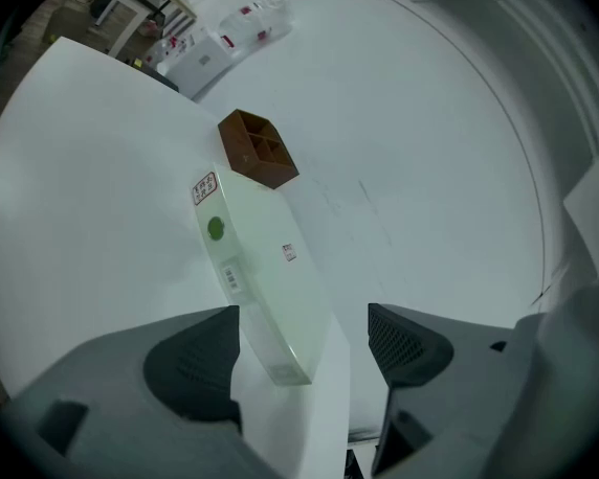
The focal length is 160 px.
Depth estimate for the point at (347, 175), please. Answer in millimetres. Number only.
589
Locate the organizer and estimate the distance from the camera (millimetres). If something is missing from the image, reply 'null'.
(260, 150), 340 millimeters
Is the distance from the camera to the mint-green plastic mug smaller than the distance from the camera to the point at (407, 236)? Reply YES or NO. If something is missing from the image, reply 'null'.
null
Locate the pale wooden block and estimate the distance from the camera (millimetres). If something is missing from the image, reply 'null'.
null
